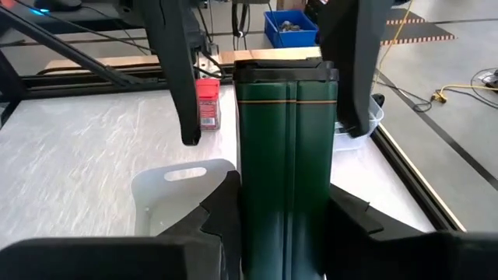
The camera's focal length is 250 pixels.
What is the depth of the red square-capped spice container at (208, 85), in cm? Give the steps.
Physical size: about 10.0 cm
Edges: (208, 78), (209, 129)
Size in pixels = sqrt((209 - 208)^2 + (129 - 78)^2) = 51 px
Distance from the camera = focal length * physical size / size in pixels = 250 * 10.0 / 51 = 49.0 cm
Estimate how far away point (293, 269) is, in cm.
8.4
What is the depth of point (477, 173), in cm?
156.8
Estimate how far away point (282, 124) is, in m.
0.076
